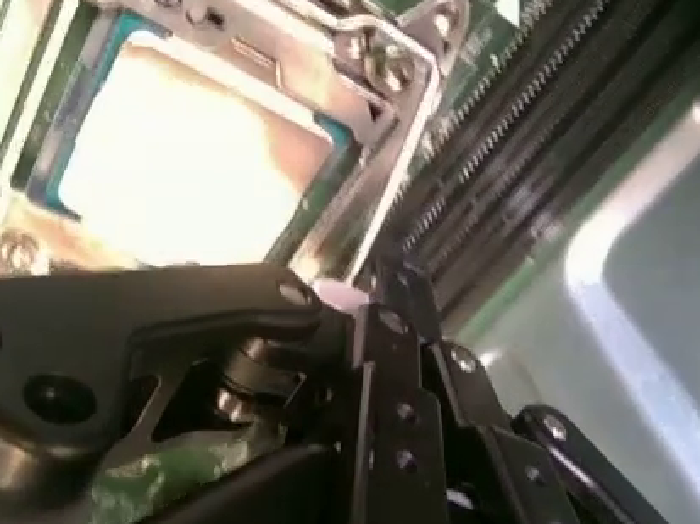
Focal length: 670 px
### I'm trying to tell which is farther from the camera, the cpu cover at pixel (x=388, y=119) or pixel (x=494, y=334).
Pixel (x=494, y=334), by depth.

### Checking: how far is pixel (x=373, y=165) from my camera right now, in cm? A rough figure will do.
Maybe 14 centimeters.

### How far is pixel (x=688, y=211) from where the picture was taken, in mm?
Its depth is about 149 millimeters.

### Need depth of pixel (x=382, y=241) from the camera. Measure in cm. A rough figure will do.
Estimated at 15 centimeters.

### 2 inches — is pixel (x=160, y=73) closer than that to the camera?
No.

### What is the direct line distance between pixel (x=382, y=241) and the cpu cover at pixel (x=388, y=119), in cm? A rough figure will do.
Best guess: 3 centimeters.

